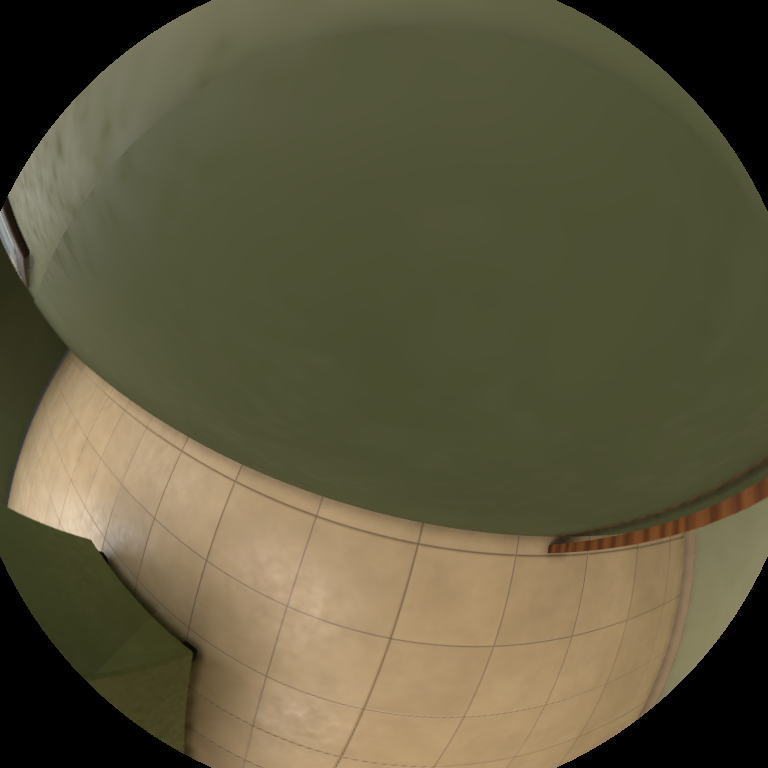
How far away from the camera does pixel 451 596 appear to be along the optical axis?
0.553 m

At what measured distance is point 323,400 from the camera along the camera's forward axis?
0.157 meters

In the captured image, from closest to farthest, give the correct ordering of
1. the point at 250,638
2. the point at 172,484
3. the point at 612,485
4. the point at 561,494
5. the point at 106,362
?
the point at 612,485, the point at 561,494, the point at 106,362, the point at 250,638, the point at 172,484

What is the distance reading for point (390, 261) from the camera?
0.229 ft

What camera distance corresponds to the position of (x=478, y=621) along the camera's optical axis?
19.37 inches

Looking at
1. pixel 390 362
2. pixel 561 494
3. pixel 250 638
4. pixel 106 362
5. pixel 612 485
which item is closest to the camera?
pixel 390 362

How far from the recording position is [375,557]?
0.636 m

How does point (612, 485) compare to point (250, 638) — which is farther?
point (250, 638)

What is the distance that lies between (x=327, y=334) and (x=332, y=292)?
0.023 meters

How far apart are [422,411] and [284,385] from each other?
89 millimetres

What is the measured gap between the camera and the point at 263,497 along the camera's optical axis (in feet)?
2.403

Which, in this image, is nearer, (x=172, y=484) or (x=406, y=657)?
(x=406, y=657)

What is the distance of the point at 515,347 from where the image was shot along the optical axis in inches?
3.26

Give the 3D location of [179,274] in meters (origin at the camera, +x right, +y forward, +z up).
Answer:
(-0.104, 0.091, 0.056)

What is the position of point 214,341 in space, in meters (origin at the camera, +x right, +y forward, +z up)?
(-0.108, 0.135, 0.027)

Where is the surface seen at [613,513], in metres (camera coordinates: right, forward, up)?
(0.398, 0.269, -0.225)

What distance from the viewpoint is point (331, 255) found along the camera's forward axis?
0.072 m

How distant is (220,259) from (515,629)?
3.384ft

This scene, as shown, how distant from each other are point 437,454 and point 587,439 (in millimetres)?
108

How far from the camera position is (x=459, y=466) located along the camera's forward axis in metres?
0.195

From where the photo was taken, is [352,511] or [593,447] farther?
[352,511]

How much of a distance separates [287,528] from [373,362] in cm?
79.6

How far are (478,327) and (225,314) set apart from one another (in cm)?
11.9
